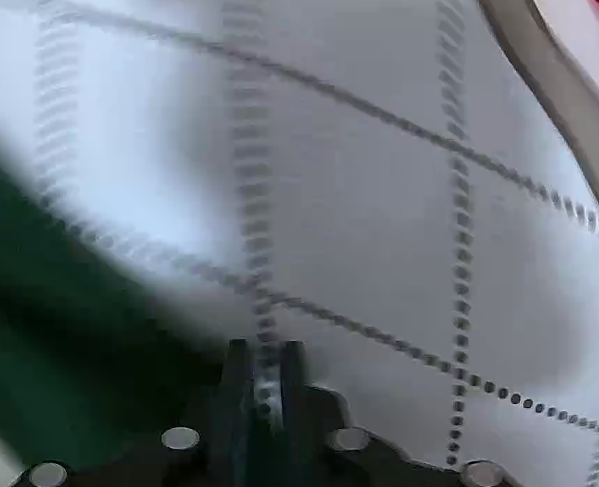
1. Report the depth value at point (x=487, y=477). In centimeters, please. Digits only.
6.3
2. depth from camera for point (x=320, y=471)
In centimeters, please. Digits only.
7.0
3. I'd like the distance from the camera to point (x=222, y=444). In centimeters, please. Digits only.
7.5
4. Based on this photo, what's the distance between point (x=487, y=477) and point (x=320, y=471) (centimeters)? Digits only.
3.0
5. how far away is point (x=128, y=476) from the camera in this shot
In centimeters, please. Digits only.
6.1
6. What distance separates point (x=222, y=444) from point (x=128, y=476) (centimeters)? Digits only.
2.0
